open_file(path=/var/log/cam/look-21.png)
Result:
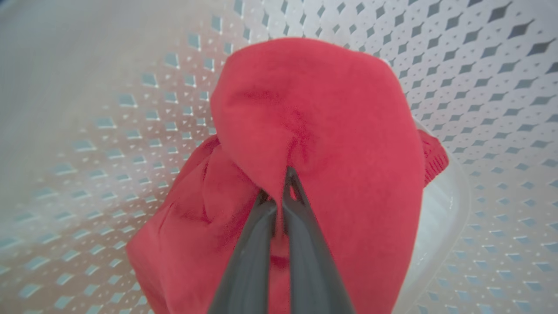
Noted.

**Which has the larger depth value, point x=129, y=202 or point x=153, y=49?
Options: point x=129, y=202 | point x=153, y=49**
point x=129, y=202

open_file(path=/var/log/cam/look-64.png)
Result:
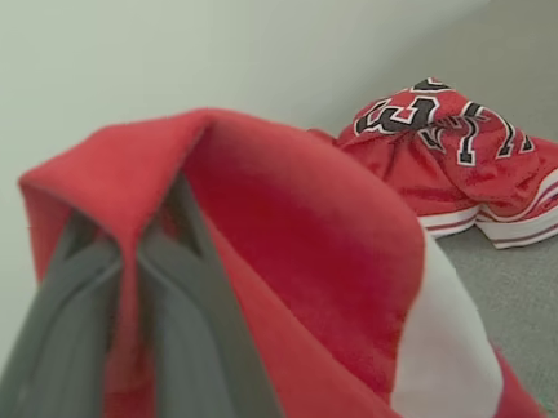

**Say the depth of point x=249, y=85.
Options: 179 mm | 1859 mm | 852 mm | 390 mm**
852 mm

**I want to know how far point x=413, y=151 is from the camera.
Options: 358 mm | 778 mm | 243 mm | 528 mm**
528 mm

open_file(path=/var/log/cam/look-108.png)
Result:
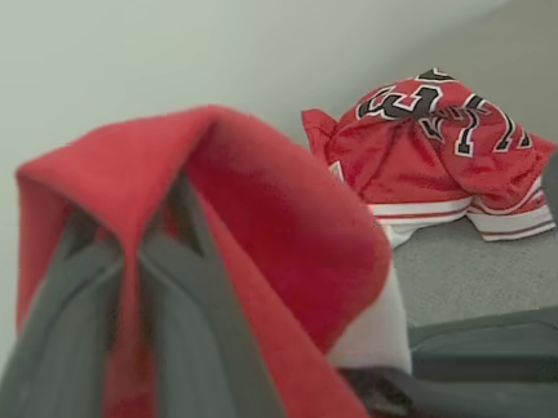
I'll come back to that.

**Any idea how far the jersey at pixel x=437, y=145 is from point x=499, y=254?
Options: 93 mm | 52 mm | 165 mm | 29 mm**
93 mm

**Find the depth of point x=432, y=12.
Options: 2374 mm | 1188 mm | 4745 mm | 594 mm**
1188 mm

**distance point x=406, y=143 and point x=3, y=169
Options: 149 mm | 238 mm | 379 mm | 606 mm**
379 mm

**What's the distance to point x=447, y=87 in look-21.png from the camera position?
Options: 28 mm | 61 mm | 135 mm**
135 mm

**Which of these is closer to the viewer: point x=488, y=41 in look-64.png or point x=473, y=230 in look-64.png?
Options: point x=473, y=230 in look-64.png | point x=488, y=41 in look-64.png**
point x=473, y=230 in look-64.png

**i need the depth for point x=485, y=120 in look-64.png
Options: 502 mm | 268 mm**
502 mm

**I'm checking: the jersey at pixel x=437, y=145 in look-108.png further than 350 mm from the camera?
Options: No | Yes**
Yes

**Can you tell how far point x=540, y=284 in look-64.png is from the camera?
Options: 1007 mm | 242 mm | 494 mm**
494 mm

